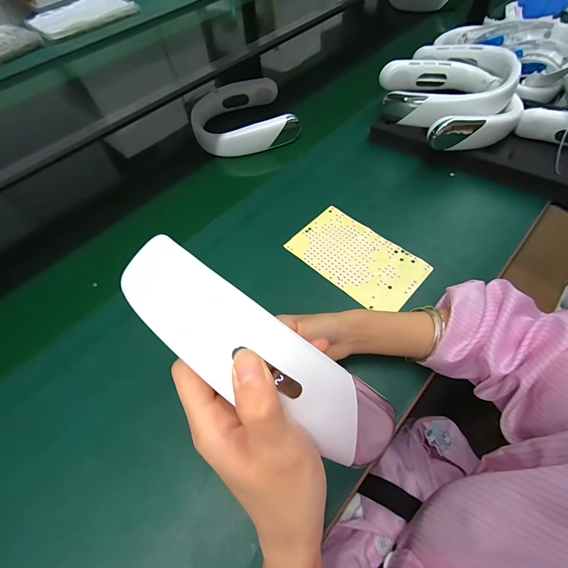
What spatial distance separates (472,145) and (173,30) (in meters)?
1.478

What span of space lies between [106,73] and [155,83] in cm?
22.8

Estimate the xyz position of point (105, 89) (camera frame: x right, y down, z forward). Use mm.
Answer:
(-813, -886, 1366)

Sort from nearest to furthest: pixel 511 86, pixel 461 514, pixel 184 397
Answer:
pixel 184 397
pixel 461 514
pixel 511 86

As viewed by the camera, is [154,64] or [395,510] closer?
[395,510]

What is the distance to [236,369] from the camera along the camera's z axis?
13.9cm

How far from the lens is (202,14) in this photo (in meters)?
1.310

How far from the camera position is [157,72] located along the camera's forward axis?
1.471 metres

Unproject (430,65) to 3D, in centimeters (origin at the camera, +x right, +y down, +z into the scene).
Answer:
(27.3, -40.9, 56.0)

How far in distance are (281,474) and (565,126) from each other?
2.239ft

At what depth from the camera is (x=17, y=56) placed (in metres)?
0.894

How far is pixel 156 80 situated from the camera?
148.6 cm

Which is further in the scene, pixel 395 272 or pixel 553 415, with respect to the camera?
pixel 395 272

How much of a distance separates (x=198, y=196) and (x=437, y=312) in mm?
463

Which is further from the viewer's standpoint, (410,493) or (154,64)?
(154,64)

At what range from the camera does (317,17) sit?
3.430ft

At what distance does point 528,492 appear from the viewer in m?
0.219

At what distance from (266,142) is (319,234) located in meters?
0.254

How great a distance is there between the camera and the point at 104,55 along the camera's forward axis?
50.10 inches

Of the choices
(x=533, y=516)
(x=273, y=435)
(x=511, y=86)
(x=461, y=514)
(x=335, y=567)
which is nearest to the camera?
(x=273, y=435)

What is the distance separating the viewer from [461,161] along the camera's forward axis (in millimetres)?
513

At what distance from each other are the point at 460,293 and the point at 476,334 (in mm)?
51

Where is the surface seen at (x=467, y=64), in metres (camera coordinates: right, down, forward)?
(0.343, -0.411, 0.561)
